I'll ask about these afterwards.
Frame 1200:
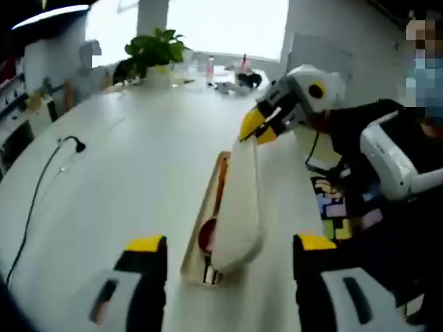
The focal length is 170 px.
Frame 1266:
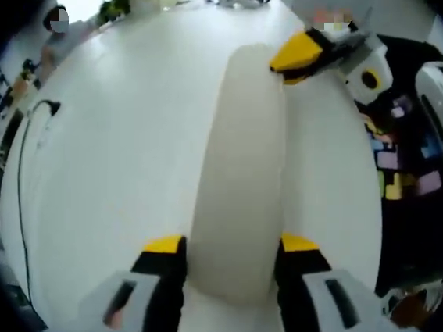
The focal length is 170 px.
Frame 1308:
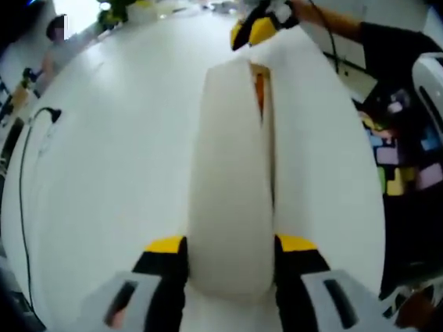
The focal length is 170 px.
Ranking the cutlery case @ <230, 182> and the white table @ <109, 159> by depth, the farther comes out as the white table.
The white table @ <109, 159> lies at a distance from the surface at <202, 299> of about 176 millimetres.
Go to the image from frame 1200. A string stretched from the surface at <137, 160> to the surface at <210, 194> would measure 188 millimetres.
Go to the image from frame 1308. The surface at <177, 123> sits 175 millimetres from the camera.
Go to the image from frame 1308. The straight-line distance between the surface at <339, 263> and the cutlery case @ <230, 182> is 130 millimetres.
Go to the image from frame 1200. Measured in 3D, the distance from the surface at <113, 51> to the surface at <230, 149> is 3330 millimetres.
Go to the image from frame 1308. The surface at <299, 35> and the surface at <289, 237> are 487 millimetres apart.
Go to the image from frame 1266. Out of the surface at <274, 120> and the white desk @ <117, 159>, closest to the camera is the surface at <274, 120>.
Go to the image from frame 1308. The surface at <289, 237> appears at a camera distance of 95 millimetres.
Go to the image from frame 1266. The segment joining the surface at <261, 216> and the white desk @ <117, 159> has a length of 158 millimetres.
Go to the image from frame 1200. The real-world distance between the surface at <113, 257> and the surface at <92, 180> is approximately 189 millimetres.
